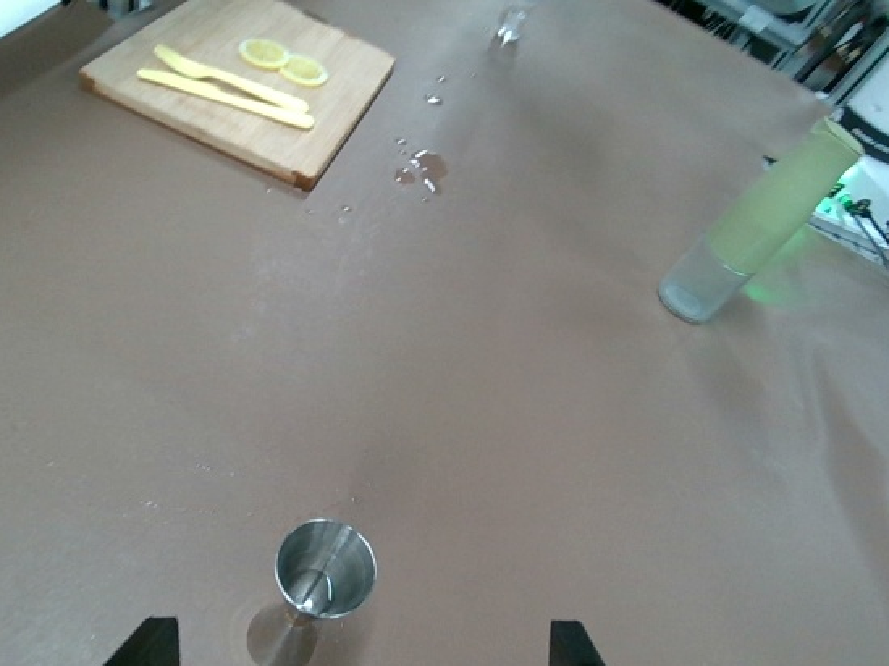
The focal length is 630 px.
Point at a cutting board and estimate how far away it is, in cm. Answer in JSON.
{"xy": [204, 31], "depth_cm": 69.9}
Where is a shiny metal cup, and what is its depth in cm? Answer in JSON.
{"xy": [324, 561], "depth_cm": 30.7}
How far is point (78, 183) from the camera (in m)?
0.528
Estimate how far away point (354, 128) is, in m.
0.725
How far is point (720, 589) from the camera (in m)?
0.513
